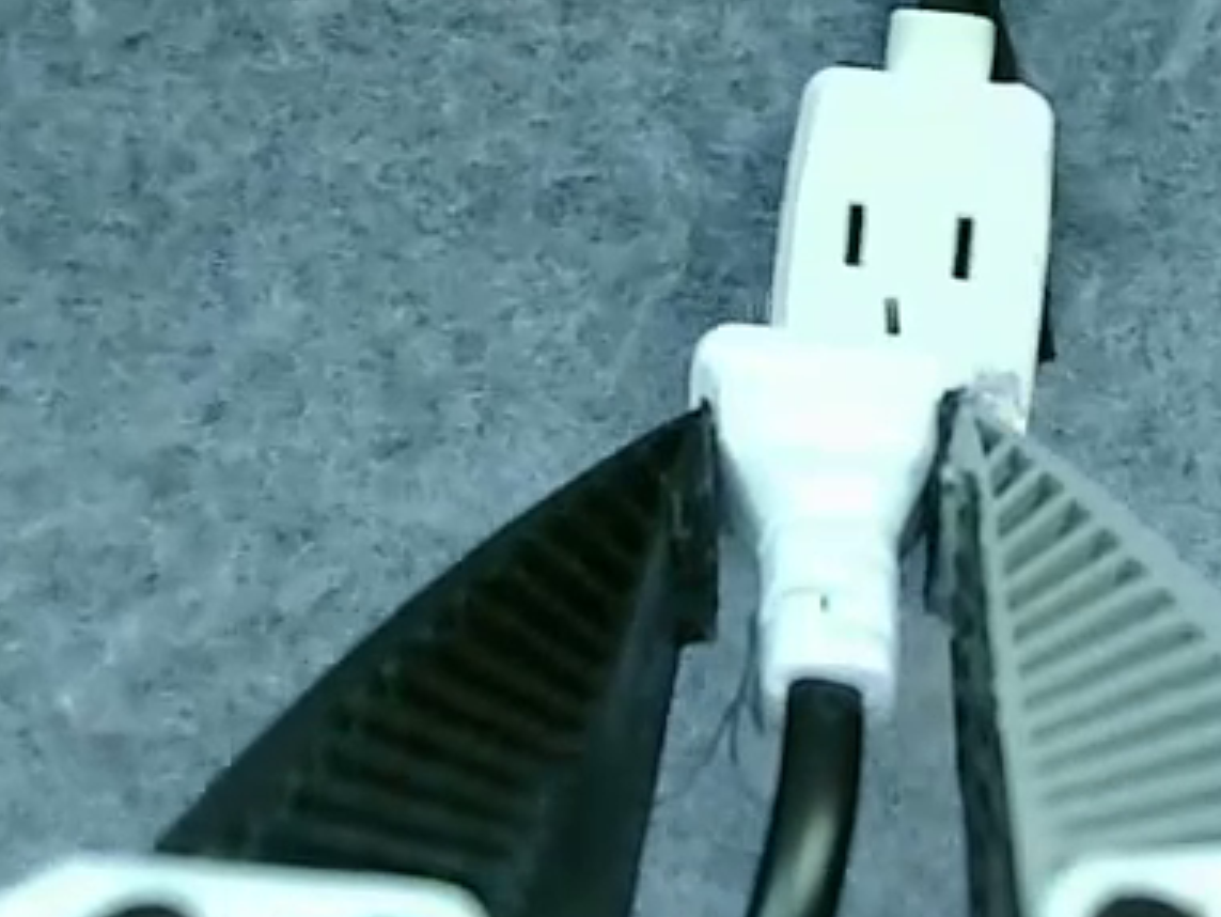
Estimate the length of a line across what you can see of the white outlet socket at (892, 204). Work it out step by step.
Real size ≈ 2.7 cm
Opposite edges: (785, 193), (1049, 222)
Apparent size = √((1049 − 785)² + (222 − 193)²) = 266 px
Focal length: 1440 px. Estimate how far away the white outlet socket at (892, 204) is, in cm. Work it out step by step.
Depth = focal length × real size / apparent size = 1440 × 2.7 / 266 = 14.6 cm
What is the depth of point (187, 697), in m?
0.180
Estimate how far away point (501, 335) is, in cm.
17.7
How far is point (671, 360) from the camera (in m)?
0.178
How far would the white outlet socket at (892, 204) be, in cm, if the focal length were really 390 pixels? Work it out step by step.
Depth = focal length × real size / apparent size = 390 × 2.7 / 266 = 4.0 cm
